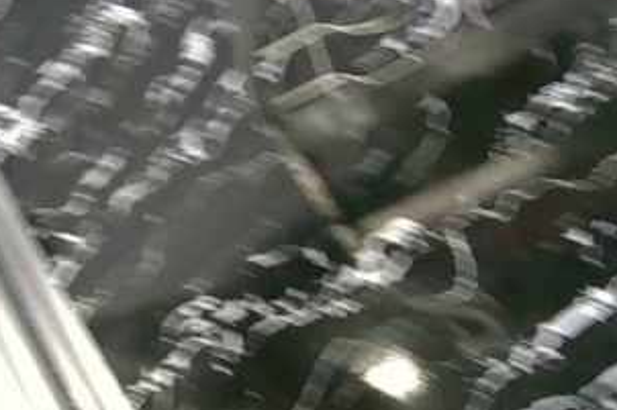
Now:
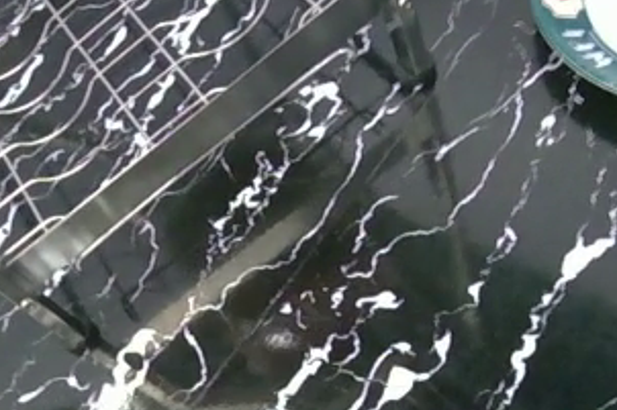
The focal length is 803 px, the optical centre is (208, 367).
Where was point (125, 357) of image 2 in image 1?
[372, 243]
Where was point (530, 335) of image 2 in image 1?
out of view
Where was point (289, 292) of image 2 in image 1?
[578, 217]
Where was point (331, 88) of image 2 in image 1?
out of view
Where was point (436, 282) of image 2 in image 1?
out of view
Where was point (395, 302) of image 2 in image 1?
out of view
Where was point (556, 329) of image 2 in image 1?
out of view
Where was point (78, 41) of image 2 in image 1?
out of view
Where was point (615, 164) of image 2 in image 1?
out of view
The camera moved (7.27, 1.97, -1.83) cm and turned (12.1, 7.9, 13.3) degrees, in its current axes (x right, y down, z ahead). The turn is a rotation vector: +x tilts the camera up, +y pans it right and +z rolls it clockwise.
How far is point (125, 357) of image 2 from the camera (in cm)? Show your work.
In image 1: (372, 243)
Lens distortion: small
With the camera's turn undone = (372, 243) rotated by (-12.1, -7.9, -13.3) degrees = (246, 392)
Shift in x = 246 - 125 = 121 px
Pixels from centre = 246 - 208 = 38 px
Depth = (focal length * move right - pixels from centre * move ahead) / shift = (803 * 7.27 - 38 * (-1.83)) / 121 = (5837.81 - (-69.54)) / 121 = 5907.35 / 121 = 48.8 cm
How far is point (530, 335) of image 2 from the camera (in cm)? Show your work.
In image 1: out of view, so can't triangulate
Estimated depth ≈ 39.4 cm
